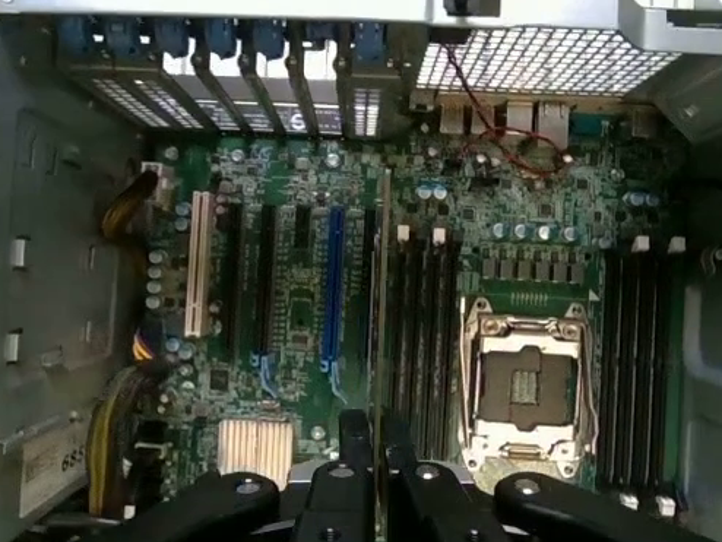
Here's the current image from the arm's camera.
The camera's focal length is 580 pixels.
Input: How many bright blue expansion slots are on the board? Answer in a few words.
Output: Just one
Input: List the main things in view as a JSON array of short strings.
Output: ["motherboard", "CPU socket", "memory slots", "expansion slots", "heatsink", "cables", "metal computer case", "black gripper"]
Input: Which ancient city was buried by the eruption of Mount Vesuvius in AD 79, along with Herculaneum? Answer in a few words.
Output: Pompeii
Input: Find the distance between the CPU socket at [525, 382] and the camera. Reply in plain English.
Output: The z-distance from the camera to the CPU socket at [525, 382] is 0.345 meters.
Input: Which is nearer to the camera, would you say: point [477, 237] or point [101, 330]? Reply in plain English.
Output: In the comparison between point [477, 237] and point [101, 330], the closer to the camera is point [101, 330].
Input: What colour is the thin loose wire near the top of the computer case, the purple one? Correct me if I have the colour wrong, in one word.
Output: Red
